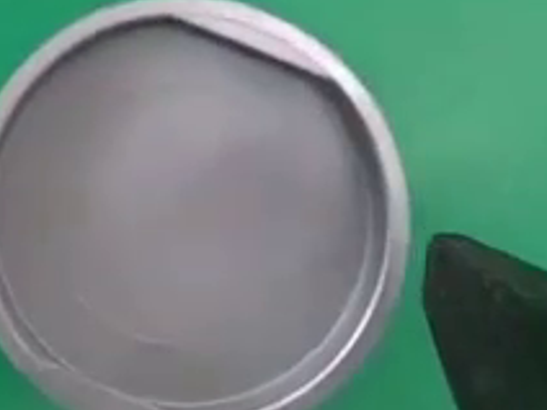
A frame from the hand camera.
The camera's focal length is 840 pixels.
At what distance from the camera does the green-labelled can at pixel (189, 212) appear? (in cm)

12.4

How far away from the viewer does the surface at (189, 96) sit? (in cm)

12.2

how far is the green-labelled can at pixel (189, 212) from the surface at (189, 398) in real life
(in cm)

2.7

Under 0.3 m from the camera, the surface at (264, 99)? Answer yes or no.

Yes

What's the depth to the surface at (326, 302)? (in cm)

12.7

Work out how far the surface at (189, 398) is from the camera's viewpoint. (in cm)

12.4

